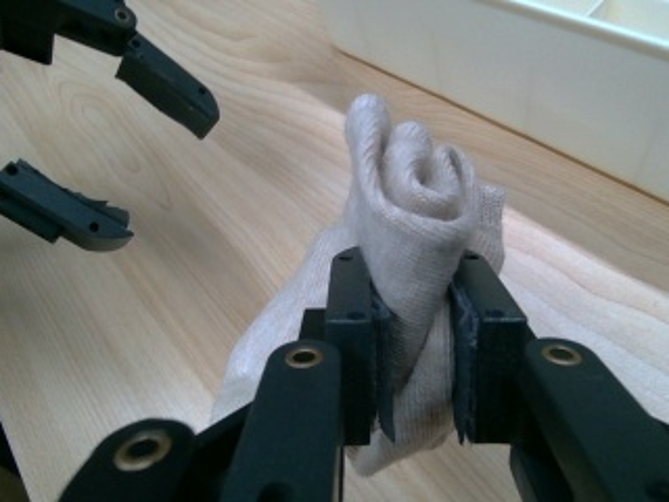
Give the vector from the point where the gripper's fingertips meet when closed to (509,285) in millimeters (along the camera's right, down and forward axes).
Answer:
(60, 9, 83)

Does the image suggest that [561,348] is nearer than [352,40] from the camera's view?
Yes

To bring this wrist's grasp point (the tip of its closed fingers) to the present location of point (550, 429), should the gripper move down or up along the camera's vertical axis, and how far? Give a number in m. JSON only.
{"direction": "down", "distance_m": 0.016}

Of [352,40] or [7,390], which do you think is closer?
[7,390]

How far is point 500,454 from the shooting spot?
16.0 cm

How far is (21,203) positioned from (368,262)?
121mm

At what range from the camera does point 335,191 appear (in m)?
0.248

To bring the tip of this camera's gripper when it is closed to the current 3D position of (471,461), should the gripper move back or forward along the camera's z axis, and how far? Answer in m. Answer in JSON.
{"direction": "forward", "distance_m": 0.051}

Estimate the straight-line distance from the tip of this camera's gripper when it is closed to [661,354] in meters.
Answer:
0.124

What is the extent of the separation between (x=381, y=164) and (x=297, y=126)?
20.7cm

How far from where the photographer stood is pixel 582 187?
0.210 m

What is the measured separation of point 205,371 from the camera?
21.1 cm

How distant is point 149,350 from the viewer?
0.225 meters

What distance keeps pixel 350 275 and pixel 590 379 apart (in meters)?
0.044

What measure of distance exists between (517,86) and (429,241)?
165mm

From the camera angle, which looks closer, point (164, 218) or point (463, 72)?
point (463, 72)

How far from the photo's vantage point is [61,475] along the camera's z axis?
0.665ft

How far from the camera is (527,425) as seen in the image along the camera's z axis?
0.224 feet

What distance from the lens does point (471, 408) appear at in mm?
75

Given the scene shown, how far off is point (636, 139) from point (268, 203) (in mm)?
180

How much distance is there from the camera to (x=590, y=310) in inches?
7.05

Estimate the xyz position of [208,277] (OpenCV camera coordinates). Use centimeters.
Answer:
(-6.5, 1.3, 23.9)

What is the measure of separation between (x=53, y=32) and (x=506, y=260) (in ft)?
0.658

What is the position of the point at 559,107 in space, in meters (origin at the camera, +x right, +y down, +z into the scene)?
(0.101, -0.065, 0.197)

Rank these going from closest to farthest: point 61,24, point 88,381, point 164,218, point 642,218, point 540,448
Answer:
point 540,448 < point 61,24 < point 642,218 < point 88,381 < point 164,218

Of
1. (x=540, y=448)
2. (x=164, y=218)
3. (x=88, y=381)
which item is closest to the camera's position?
(x=540, y=448)

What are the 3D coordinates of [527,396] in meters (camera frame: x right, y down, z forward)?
(0.028, 0.021, 0.064)
